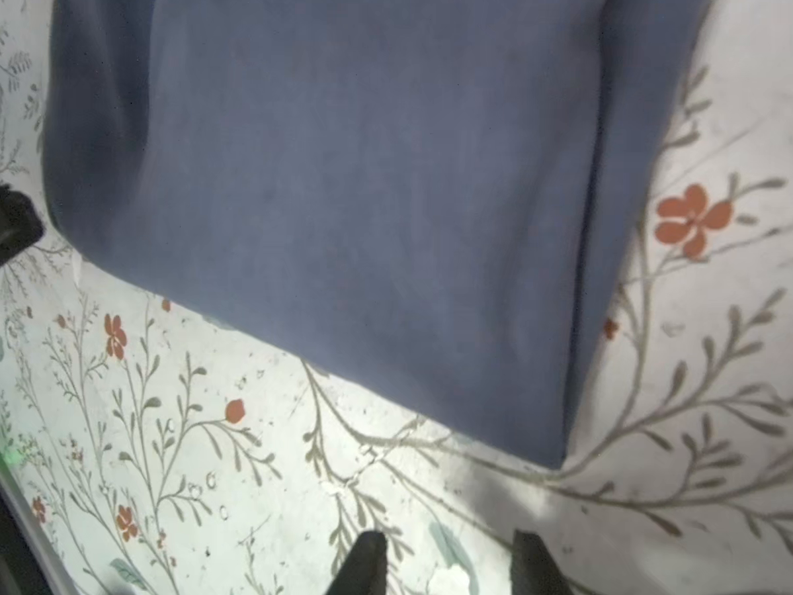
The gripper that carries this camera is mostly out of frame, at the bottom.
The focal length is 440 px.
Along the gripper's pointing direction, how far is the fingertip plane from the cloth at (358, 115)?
1.8 inches
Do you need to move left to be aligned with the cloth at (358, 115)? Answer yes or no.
yes
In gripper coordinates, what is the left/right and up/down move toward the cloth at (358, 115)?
left: 0.8 inches and up: 3.1 inches
